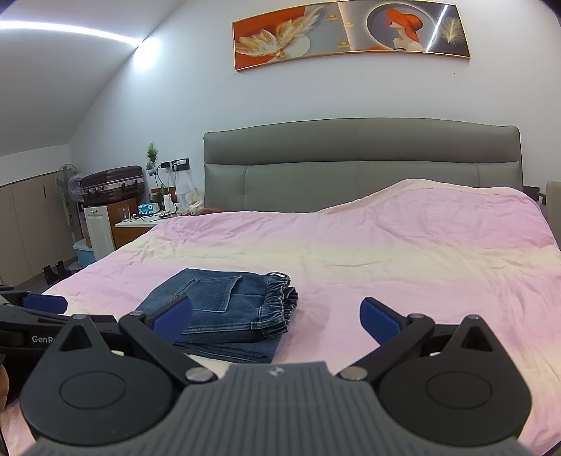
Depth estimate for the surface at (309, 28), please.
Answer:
Depth: 47.8 in.
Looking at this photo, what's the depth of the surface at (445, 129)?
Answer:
The depth is 42.0 in.
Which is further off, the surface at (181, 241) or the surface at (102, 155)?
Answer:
The surface at (102, 155), it's more distant.
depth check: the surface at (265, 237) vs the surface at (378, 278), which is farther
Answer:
The surface at (265, 237) is more distant.
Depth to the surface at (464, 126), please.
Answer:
Somewhere near 40.6 in.
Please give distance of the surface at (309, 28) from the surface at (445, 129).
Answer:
Roughly 39.3 in.
